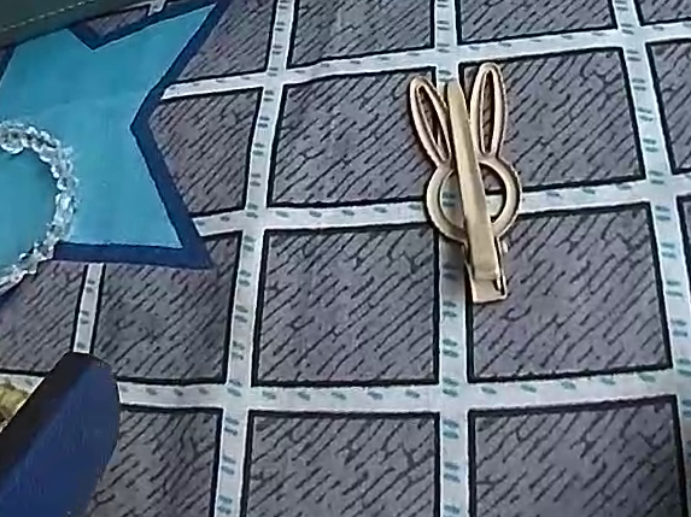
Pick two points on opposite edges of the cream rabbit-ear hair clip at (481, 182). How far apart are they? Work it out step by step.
Physical size ~ 1.9 cm
Endpoints: (425, 192), (517, 177)
Size in the image = sqrt((517 - 425)**2 + (192 - 177)**2) = 93 px
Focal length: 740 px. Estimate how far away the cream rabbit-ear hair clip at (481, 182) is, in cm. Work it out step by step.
Distance = focal length * physical size / size in the image = 740 * 1.9 / 93 = 15.1 cm
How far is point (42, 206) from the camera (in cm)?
17.6
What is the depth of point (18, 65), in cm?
21.0
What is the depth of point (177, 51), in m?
0.20
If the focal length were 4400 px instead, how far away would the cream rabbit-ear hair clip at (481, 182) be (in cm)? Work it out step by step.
Distance = focal length * physical size / size in the image = 4400 * 1.9 / 93 = 89.9 cm
